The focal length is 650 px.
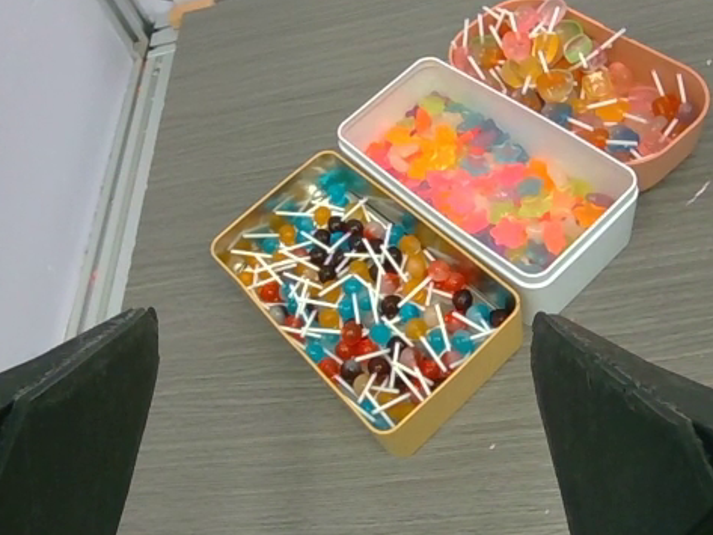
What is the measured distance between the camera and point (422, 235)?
0.446m

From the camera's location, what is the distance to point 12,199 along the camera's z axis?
1.717 ft

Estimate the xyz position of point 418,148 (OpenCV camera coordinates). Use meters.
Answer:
(0.046, -0.089, 0.486)

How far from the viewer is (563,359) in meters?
0.129

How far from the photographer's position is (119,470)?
0.416 ft

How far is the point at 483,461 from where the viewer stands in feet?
1.255

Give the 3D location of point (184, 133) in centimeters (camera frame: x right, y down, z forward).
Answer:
(-15.7, -12.3, 59.1)

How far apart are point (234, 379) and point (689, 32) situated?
1.437 feet

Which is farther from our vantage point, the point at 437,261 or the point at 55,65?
the point at 55,65

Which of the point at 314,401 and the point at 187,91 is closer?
the point at 314,401

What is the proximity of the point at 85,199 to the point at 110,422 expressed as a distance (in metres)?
0.549

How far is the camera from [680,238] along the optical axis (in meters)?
0.421

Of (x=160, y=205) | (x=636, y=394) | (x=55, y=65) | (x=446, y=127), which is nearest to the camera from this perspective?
(x=636, y=394)

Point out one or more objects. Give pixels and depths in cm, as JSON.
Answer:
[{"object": "gold tin", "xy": [371, 318], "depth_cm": 43.2}]

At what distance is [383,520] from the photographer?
1.248ft

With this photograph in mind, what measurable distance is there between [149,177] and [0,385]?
50.0cm

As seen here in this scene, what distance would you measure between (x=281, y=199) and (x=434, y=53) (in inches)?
7.86

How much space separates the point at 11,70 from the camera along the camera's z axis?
0.537 meters
